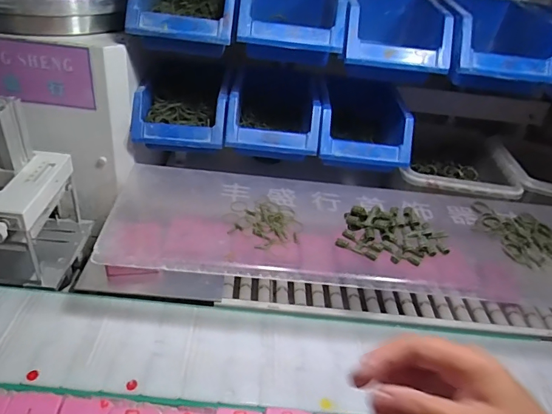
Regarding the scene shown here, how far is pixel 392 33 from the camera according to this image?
66.4cm

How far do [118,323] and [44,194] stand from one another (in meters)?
0.171

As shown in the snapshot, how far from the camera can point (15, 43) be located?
0.484 meters

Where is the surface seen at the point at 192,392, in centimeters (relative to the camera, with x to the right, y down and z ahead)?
(-8.2, 18.2, 41.8)

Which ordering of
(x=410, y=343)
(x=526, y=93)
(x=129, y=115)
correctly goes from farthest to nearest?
(x=526, y=93) > (x=129, y=115) > (x=410, y=343)

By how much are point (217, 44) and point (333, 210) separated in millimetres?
242

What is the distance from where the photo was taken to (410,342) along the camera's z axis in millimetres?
285

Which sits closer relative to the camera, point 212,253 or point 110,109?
point 212,253

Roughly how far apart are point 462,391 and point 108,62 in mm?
482

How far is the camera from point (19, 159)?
497 mm

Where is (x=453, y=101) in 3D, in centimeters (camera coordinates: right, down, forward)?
(30.5, -18.1, 74.7)

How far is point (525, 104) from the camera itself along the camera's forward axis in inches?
27.90

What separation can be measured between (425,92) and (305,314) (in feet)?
1.451

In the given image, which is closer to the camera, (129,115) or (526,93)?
(129,115)

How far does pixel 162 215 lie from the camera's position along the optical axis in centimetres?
47.8

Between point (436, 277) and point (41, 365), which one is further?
point (436, 277)

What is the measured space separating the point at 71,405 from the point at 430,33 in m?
0.578

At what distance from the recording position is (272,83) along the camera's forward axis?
0.672 m

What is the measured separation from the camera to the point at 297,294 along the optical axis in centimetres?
55.6

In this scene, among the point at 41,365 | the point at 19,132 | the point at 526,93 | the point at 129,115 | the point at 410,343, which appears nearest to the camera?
the point at 410,343

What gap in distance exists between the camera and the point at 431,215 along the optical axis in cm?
55.3

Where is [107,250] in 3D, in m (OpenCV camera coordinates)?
(-0.174, 0.045, 0.435)

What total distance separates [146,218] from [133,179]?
0.088 meters
